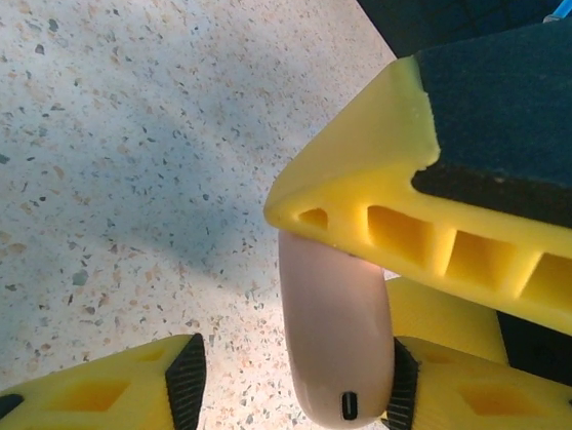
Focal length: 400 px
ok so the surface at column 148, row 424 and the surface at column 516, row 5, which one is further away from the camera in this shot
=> The surface at column 516, row 5.
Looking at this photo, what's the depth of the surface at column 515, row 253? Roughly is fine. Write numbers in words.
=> Five centimetres.
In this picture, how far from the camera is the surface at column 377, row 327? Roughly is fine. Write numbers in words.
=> Seven centimetres.
